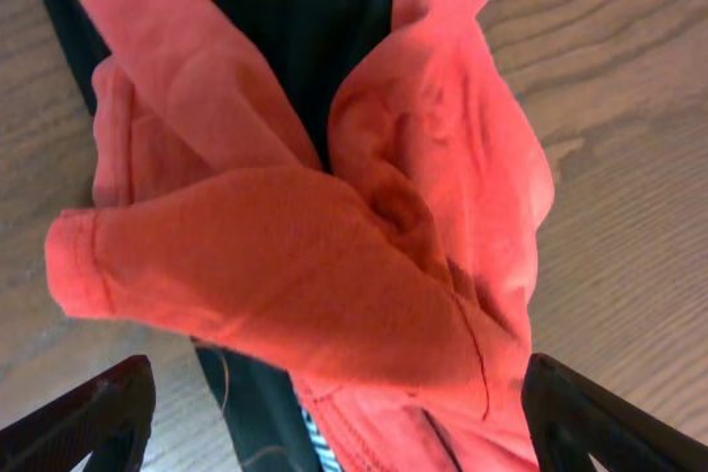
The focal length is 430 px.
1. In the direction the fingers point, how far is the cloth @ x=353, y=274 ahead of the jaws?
3.3 centimeters ahead.
